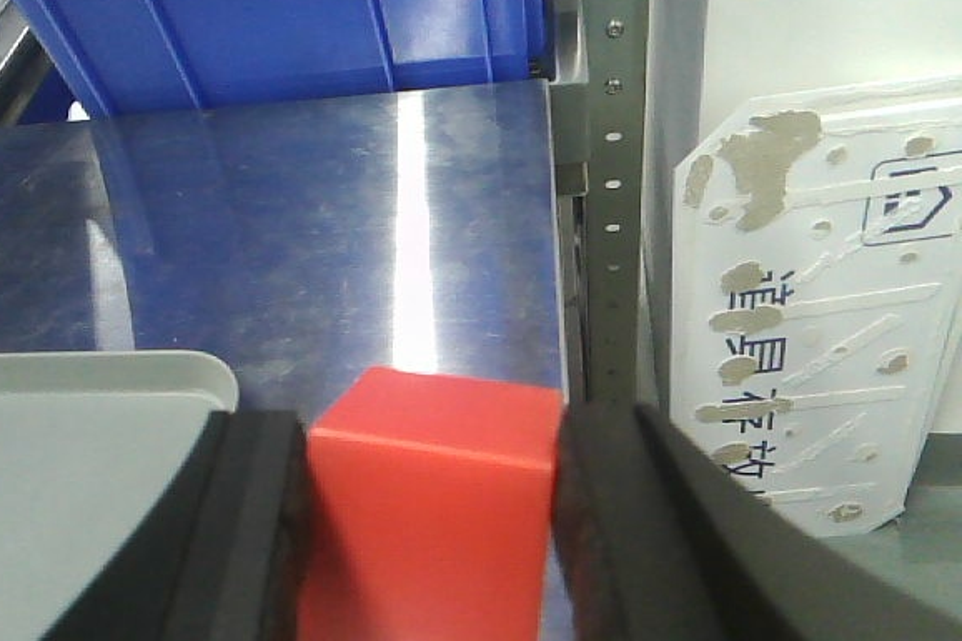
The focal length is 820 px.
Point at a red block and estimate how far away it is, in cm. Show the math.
Position in the image: (430, 486)
Edge pixels: (316, 511), (548, 534)
Apparent span = √((548 - 316)² + (534 - 511)²) = 233 px
Real span ≈ 3.0 cm
Distance from the camera = focal length × real span / apparent span = 820 × 3.0 / 233 = 10.6 cm
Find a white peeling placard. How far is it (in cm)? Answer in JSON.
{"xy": [813, 302], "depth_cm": 84.1}
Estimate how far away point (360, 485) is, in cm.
10.6
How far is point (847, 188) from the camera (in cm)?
76.2
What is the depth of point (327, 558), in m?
0.110
